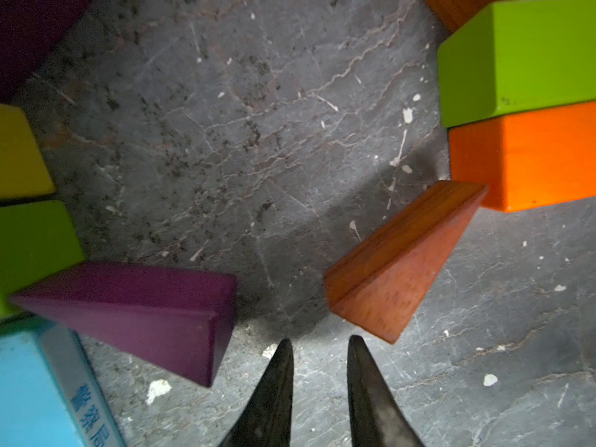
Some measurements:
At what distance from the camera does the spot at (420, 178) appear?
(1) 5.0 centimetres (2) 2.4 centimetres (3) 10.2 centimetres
(3) 10.2 centimetres

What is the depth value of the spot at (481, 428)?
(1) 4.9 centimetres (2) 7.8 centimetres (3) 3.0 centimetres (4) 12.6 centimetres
(4) 12.6 centimetres

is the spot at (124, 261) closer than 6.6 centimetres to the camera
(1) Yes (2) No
(2) No

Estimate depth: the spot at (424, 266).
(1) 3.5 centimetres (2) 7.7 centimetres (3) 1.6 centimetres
(2) 7.7 centimetres

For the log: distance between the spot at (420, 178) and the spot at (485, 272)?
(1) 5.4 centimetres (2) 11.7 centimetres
(1) 5.4 centimetres

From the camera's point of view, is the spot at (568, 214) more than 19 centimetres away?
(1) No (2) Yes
(1) No

